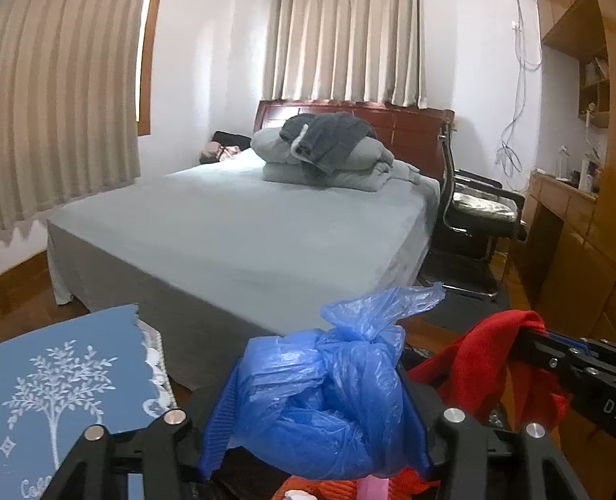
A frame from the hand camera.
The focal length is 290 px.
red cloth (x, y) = (x=485, y=364)
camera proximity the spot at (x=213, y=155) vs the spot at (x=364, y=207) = spot at (x=364, y=207)
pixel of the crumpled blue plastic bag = (x=337, y=388)
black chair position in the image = (x=475, y=217)
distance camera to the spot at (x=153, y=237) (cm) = 82.4
